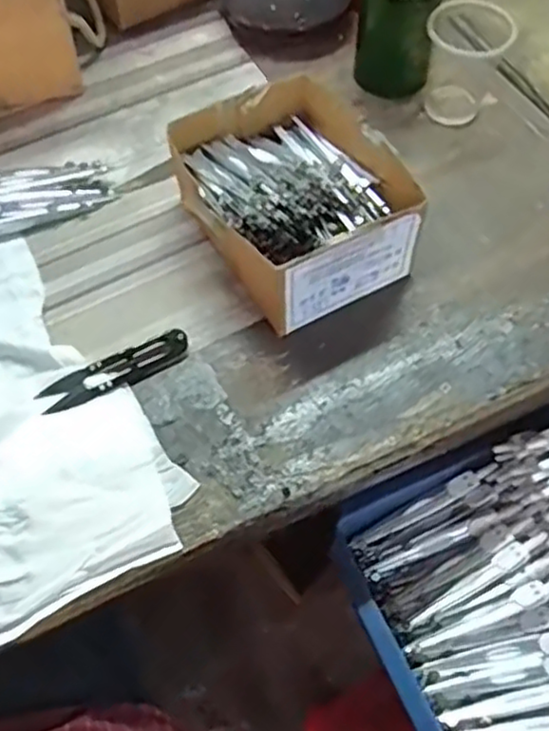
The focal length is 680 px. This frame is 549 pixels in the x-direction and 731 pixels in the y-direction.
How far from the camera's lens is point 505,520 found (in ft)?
1.583

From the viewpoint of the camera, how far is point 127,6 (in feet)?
2.040

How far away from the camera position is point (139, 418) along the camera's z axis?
0.419 m

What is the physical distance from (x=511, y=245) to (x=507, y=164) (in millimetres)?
86

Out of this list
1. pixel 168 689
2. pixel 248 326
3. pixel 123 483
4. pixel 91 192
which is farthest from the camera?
pixel 168 689

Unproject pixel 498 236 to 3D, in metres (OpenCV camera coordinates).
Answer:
(0.164, -0.094, 0.498)

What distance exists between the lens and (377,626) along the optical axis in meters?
0.433

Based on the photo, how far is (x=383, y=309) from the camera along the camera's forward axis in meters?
0.471

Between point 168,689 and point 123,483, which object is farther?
point 168,689

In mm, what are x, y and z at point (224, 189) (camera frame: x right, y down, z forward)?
(-33, -115, 448)

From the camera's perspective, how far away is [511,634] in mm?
462

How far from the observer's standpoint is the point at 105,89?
0.591m

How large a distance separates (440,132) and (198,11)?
0.838 feet

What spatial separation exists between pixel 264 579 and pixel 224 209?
61.7 centimetres

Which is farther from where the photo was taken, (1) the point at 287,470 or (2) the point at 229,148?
(2) the point at 229,148

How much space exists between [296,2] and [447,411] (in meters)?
0.419

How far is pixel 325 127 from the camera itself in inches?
19.76

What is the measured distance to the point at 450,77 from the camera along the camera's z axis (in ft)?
1.894

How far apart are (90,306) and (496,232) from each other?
298 mm

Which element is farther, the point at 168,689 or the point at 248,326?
the point at 168,689

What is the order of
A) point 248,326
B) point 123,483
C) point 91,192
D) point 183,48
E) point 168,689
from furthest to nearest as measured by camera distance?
point 168,689 > point 183,48 > point 91,192 > point 248,326 > point 123,483

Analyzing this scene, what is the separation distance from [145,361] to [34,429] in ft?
0.267

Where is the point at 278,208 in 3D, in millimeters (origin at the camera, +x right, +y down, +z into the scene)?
(3, -100, 435)
